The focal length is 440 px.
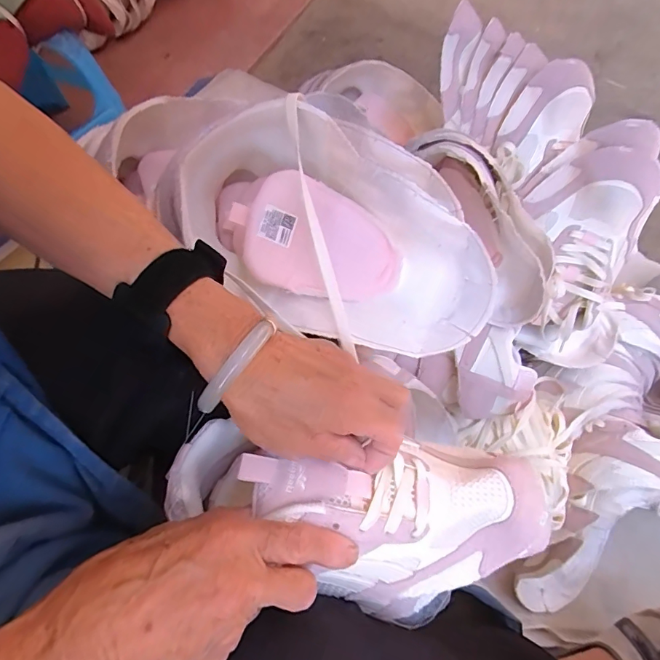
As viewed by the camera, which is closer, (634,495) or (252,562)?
(252,562)

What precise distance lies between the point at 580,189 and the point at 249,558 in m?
0.46

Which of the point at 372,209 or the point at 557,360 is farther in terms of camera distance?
the point at 557,360

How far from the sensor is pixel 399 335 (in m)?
0.33

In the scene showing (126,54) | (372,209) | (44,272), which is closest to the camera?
(372,209)

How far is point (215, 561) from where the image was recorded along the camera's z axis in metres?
0.21

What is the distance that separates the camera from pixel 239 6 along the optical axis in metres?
1.31

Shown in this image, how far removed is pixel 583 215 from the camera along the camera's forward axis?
0.46 meters

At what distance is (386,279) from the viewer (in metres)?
0.34

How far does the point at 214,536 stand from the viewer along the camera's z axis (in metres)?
0.22

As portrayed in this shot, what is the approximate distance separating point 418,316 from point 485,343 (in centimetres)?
16.0

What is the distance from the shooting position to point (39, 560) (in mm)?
279

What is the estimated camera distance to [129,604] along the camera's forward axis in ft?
0.64

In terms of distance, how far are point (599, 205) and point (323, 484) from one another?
40.8 centimetres

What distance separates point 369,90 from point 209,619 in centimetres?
76.6

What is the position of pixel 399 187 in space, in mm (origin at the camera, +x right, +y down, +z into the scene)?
(48, -98, 299)

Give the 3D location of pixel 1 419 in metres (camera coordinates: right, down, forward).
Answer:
(-0.208, 0.057, 0.287)

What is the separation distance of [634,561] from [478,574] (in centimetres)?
44.7

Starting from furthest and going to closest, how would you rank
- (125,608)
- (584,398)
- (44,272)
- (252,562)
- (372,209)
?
(584,398)
(44,272)
(372,209)
(252,562)
(125,608)

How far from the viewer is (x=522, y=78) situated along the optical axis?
19.39 inches

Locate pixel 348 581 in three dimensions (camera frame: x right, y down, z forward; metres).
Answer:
(0.012, 0.159, 0.280)

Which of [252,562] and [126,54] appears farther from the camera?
[126,54]

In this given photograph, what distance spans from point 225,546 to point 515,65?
560 mm
